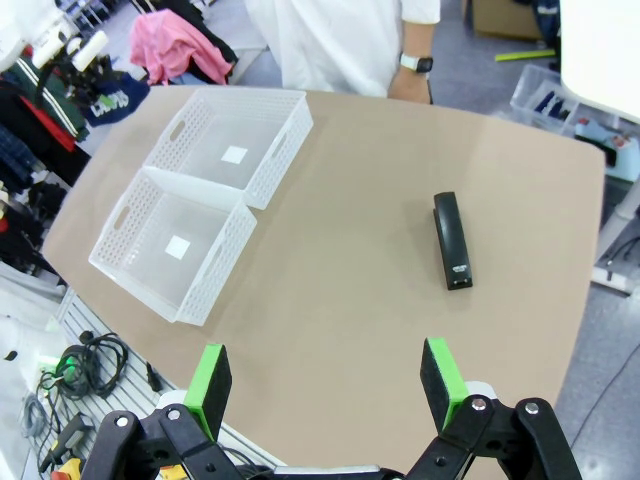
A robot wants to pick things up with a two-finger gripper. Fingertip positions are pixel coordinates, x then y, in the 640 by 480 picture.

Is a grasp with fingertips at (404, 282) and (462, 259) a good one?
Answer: No

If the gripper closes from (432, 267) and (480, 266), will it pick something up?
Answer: Yes

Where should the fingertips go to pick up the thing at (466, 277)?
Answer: [[432, 247], [471, 240]]

